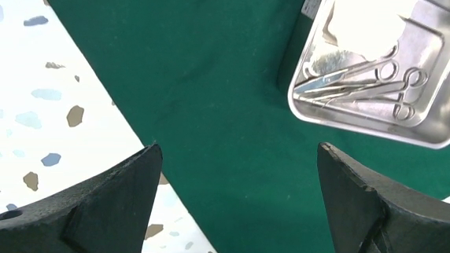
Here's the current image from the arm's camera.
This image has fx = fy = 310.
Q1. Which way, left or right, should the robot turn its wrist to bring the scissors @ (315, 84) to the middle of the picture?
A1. Right

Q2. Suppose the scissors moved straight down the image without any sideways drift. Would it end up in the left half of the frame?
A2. No

